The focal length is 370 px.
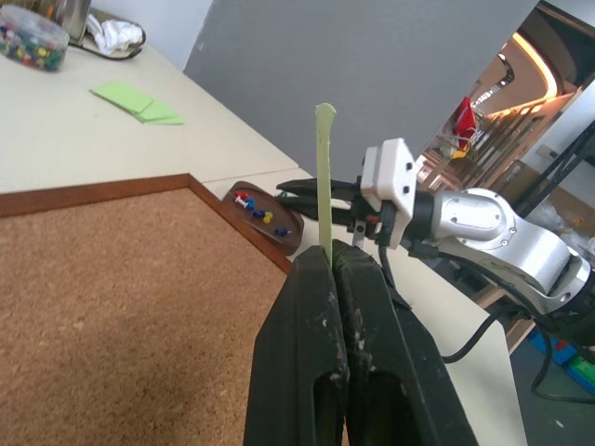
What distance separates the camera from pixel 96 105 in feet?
1.322

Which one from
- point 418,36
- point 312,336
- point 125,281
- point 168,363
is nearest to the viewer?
point 312,336

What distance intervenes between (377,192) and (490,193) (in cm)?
13.3

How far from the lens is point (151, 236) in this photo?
0.250 metres

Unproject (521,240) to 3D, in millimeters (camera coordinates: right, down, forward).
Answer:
(184, 13, 298)

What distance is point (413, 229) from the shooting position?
310mm

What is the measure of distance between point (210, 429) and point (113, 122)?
1.137 feet

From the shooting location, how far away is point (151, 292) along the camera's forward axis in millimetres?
211

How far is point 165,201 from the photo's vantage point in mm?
295

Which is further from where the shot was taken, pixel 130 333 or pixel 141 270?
pixel 141 270

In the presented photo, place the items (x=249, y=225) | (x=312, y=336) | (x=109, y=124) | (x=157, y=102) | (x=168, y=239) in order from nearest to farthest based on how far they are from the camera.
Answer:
(x=312, y=336) < (x=168, y=239) < (x=249, y=225) < (x=109, y=124) < (x=157, y=102)

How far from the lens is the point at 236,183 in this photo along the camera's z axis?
1.321 ft

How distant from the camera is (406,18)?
0.653m

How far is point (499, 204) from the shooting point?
304 mm

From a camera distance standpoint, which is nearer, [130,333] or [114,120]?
[130,333]

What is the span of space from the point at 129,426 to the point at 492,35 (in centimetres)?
75.1

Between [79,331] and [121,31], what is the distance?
55.8cm

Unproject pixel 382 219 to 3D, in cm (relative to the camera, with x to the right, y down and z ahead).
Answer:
(6.2, -0.4, 26.5)

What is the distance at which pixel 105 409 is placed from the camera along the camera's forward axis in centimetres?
14.9

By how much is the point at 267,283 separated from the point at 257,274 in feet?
0.035

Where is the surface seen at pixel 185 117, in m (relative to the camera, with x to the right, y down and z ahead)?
(-0.160, -0.154, 0.524)

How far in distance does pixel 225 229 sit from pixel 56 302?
0.150 m
